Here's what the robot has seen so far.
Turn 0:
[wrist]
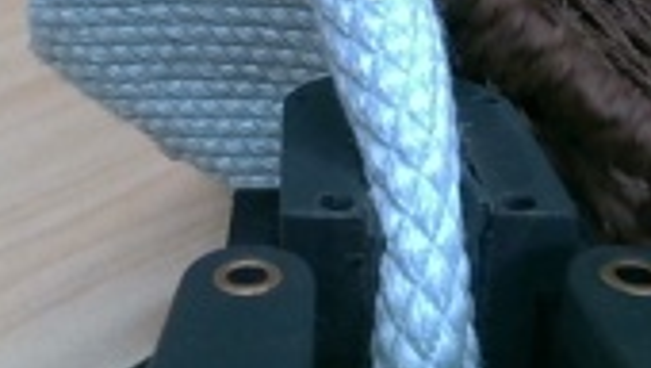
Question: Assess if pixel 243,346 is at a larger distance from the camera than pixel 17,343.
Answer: Nope.

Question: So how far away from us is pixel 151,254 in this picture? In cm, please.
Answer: 20.7 centimeters.

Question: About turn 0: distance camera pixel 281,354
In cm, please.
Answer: 6.5 centimeters.

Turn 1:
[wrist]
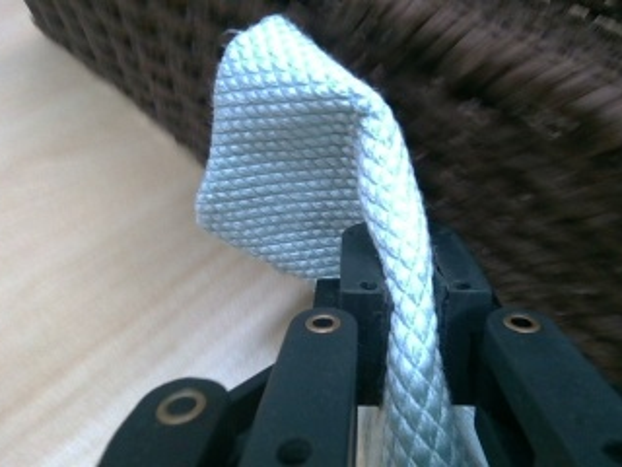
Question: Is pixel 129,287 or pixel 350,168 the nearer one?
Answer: Pixel 350,168.

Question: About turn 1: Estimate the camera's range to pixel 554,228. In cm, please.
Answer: 10.4 centimeters.

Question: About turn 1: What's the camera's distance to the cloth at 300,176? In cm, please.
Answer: 11.1 centimeters.

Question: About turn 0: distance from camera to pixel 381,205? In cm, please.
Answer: 8.3 centimeters.

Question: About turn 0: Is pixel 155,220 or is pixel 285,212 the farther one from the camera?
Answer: Pixel 155,220.

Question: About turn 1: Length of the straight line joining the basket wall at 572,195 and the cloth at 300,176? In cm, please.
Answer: 6.7 centimeters.

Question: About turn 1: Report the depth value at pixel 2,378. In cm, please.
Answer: 16.6 centimeters.

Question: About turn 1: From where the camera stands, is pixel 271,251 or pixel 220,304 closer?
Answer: Pixel 271,251.

